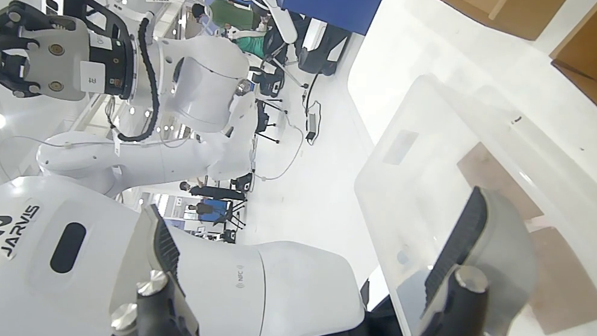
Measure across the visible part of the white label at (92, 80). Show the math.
True size ~ 2.8 cm
Edge pixels: (92, 62), (92, 91)
Apparent size = 91 - 62 = 29 px
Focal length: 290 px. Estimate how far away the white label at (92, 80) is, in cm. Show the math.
Depth = focal length * true size / apparent size = 290 * 2.8 / 29 = 28.0 cm
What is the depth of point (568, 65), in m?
0.228
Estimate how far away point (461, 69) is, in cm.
40.0
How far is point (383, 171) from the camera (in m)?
0.454
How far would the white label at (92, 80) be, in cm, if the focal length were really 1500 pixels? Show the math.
Depth = focal length * true size / apparent size = 1500 * 2.8 / 29 = 144.8 cm
